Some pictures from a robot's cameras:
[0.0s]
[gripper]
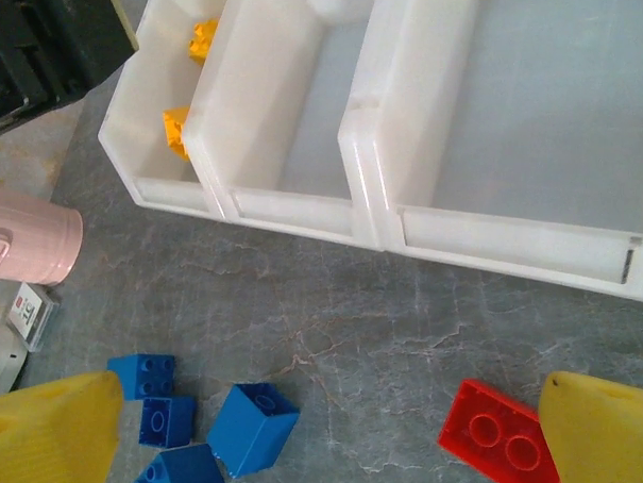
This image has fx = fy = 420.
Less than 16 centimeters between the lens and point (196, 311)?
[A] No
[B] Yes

A

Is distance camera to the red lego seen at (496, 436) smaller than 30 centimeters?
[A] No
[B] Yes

B

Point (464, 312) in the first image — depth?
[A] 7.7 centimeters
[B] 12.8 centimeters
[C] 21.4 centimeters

C

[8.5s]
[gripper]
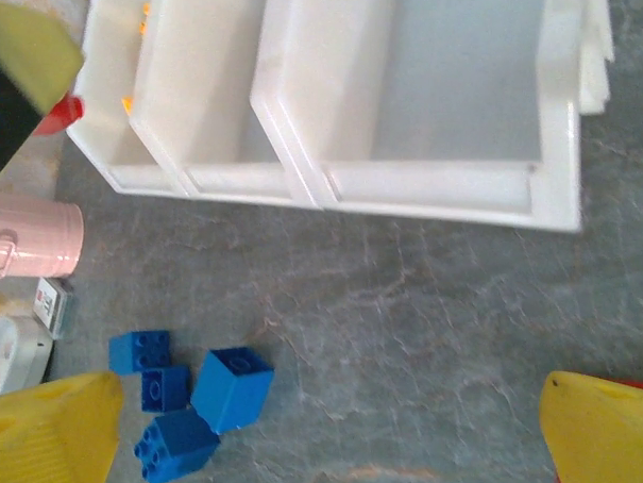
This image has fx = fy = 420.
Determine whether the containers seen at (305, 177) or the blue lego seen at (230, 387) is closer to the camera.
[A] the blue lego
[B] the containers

B

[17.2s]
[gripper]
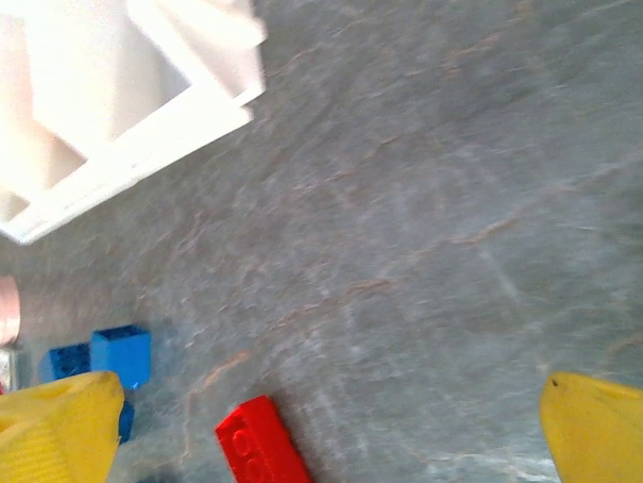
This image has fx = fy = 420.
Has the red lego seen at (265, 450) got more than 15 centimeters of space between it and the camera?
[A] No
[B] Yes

B

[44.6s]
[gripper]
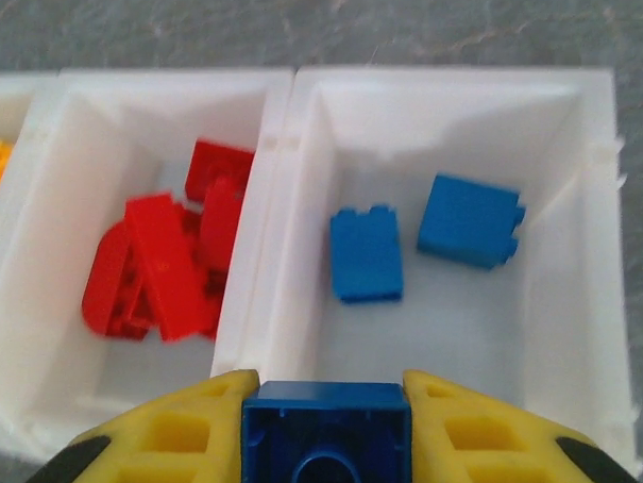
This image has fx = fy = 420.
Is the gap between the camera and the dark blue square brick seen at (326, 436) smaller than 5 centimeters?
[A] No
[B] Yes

A

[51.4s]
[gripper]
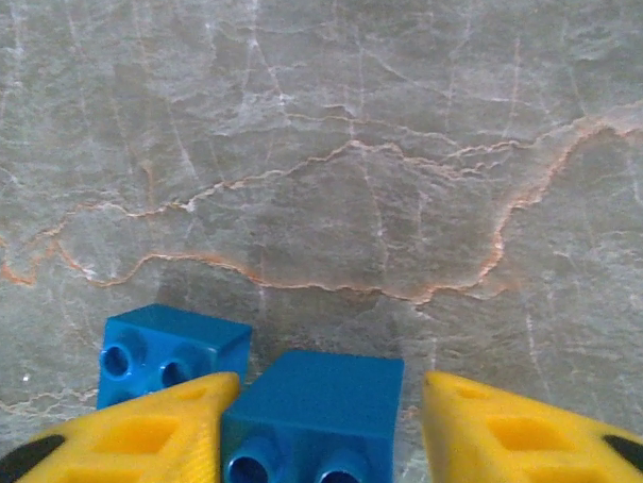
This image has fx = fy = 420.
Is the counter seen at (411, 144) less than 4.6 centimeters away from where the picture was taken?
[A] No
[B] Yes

A

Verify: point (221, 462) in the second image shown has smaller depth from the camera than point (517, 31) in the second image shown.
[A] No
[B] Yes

A

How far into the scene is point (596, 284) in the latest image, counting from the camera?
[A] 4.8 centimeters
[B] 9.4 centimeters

B

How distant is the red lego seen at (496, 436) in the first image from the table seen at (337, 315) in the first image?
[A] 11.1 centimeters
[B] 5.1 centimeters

A

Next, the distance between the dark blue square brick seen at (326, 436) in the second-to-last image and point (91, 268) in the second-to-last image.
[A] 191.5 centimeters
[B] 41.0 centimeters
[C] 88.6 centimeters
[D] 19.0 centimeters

D

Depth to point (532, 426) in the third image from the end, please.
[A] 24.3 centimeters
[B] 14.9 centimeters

B

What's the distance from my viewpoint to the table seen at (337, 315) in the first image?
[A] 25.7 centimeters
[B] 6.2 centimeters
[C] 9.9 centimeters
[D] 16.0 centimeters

A

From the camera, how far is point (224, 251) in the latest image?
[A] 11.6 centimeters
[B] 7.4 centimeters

A

